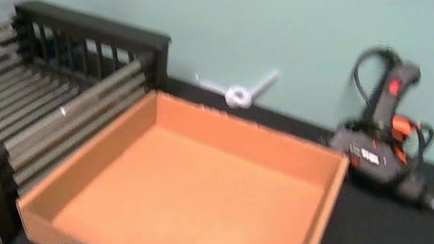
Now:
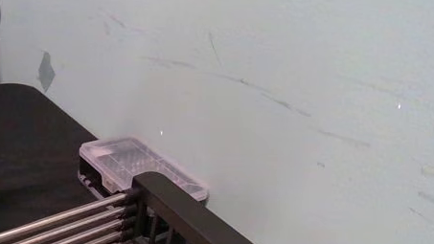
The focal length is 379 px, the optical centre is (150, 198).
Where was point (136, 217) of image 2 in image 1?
[29, 40]
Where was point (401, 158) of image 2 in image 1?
out of view
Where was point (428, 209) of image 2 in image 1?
out of view
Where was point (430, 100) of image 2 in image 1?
out of view
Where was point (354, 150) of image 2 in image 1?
out of view
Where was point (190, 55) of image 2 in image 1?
out of view
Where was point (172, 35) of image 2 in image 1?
out of view
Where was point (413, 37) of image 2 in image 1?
out of view
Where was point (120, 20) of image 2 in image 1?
out of view
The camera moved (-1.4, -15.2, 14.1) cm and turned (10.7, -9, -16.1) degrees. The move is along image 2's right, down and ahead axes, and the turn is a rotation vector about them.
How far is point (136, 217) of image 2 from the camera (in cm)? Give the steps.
Same point in image 1: (29, 40)
Lens distortion: small
Corrected for the turn = (29, 40) rotated by (-10.7, 9, 16.1) degrees = (131, 104)
Parallax in y = 104 − 217 = -113 px
Pixels from centre = 104 − 198 = -94 px
Depth = (focal length × move down − pixels from centre × move ahead) / parallax = (379 × (-15.2) − (-94) × 14.1) / (-113) = (-5760.8 − (-1325.4)) / (-113) = -4435.4 / (-113) = 39.3 cm
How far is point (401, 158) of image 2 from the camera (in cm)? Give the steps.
Same point in image 1: out of view, so can't triangulate
Depth by eye ≈ 26.7 cm
